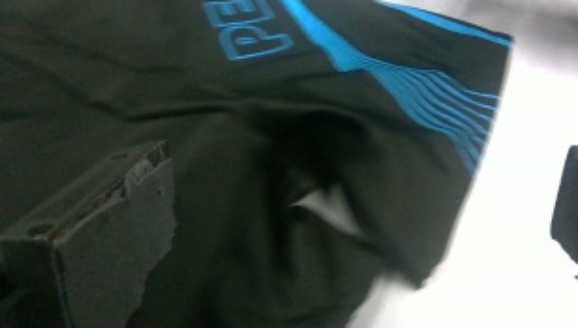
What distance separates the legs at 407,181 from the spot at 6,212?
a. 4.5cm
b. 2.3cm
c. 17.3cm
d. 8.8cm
c. 17.3cm

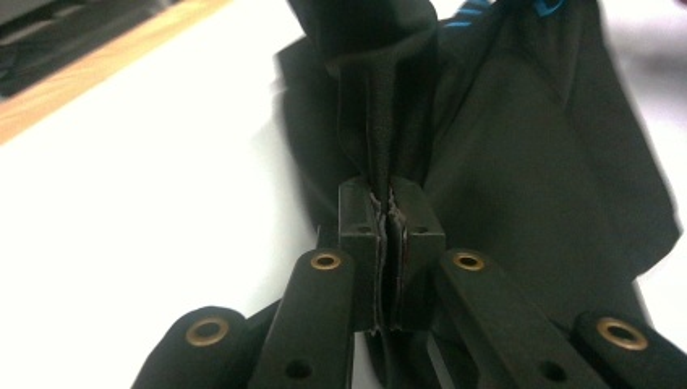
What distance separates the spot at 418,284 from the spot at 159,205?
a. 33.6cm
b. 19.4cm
b. 19.4cm

